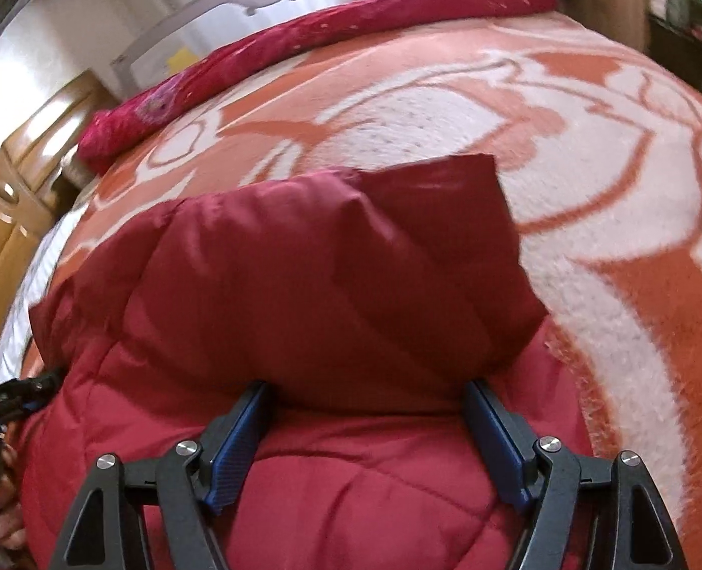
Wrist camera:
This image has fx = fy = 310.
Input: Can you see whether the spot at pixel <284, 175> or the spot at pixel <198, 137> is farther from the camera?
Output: The spot at pixel <198, 137> is farther.
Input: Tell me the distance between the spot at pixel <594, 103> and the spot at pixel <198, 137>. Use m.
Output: About 0.661 m apart.
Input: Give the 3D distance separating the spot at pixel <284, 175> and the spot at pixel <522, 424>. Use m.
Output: Close to 0.299 m.
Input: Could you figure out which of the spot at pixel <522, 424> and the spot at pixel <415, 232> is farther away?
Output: The spot at pixel <415, 232>.
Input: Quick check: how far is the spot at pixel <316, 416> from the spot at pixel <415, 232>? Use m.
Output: I get 0.077 m.
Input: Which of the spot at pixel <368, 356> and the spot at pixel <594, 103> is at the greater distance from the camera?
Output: The spot at pixel <594, 103> is more distant.
